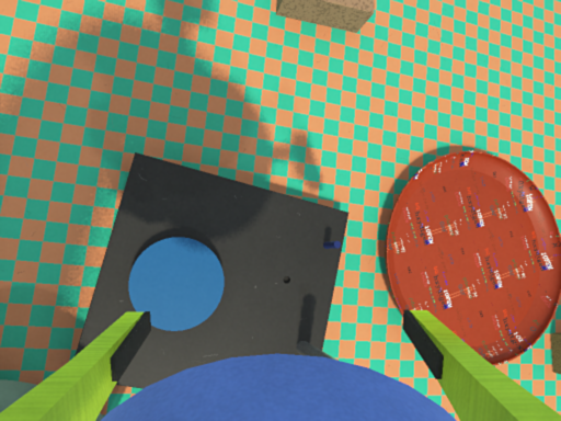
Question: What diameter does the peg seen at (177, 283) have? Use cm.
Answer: roughly 5.4 cm

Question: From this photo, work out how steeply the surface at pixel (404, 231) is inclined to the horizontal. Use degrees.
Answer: roughly 0 degrees

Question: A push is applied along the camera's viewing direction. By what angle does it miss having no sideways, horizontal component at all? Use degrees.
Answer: roughly 17 degrees

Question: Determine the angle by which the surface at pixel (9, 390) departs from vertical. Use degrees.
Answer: roughly 0 degrees

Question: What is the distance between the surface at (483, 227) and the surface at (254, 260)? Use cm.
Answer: roughly 19.5 cm

